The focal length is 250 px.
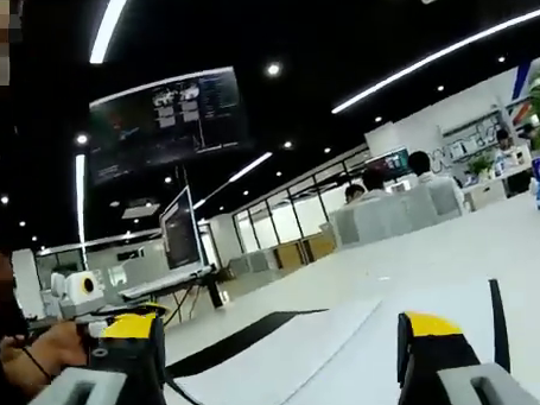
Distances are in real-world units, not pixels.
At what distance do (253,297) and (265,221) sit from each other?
4616 millimetres

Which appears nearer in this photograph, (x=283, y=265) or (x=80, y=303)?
(x=80, y=303)

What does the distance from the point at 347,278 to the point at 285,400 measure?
20.51 inches

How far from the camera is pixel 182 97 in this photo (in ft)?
2.762

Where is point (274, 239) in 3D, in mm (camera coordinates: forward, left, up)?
(5380, -101, -797)

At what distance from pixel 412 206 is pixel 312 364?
3.844 ft

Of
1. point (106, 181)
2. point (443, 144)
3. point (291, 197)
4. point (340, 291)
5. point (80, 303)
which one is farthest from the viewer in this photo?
point (291, 197)

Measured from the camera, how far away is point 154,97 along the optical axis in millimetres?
819

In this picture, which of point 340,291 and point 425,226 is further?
point 425,226

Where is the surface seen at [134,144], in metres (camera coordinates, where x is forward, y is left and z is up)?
(0.784, 0.485, 0.210)

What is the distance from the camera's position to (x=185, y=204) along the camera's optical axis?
74.2cm

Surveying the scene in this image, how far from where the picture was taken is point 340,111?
12.639ft

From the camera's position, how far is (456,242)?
53.2 cm

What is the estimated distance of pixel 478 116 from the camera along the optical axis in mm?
3377

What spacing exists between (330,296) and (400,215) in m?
0.882

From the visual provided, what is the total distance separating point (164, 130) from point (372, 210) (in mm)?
1106

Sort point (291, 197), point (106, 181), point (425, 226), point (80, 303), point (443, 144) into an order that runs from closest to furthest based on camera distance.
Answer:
point (80, 303)
point (106, 181)
point (425, 226)
point (443, 144)
point (291, 197)

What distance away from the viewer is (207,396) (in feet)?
0.780

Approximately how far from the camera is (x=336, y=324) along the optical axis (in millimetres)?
368

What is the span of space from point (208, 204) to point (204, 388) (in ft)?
17.449

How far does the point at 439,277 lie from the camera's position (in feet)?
1.220

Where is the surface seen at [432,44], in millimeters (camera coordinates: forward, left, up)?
(2613, -2420, 2435)

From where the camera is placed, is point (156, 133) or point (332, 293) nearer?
point (332, 293)
